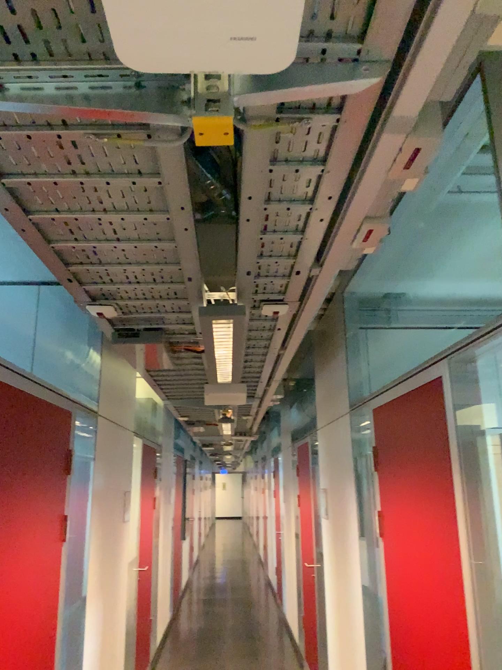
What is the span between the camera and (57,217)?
1225 millimetres

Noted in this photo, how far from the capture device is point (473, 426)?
5.68ft

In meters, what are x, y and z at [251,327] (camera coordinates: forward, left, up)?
(2.20, 0.00, 0.00)

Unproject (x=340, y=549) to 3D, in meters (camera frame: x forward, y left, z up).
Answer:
(3.60, -0.58, -1.43)

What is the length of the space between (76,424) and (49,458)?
0.41m

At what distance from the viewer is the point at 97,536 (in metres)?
3.11

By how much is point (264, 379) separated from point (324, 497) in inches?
54.1

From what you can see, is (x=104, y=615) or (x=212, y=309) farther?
(x=104, y=615)

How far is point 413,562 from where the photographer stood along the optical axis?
2.19m

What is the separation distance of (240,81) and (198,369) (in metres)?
2.23

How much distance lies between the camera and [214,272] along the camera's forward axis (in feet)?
11.8

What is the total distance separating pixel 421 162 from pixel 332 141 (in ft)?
0.56

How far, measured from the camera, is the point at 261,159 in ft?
3.40

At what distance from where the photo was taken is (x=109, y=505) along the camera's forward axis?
3.43 m

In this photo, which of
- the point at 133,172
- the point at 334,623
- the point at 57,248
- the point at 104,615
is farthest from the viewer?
the point at 334,623

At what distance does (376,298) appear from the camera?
398 centimetres

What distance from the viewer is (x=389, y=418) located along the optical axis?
8.44 ft

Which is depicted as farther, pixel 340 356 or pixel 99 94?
pixel 340 356

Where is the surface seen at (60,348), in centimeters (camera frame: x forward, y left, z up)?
(340, 116, -12)

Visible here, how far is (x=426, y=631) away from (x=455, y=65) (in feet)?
6.45

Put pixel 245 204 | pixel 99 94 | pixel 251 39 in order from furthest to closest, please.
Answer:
1. pixel 245 204
2. pixel 99 94
3. pixel 251 39

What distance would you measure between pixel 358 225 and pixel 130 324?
3.45 ft
